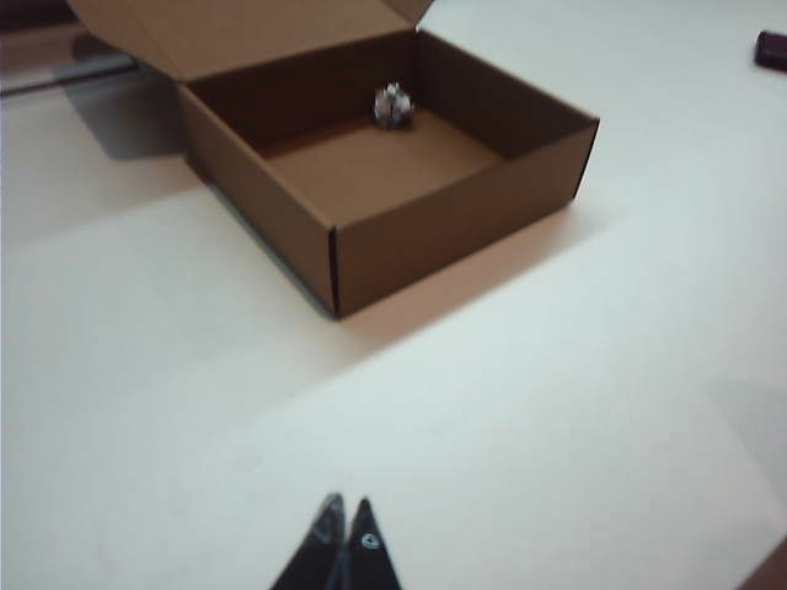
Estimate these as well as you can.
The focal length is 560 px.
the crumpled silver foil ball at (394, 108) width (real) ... 3.1 centimetres
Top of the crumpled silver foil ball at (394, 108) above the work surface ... 2.8 centimetres
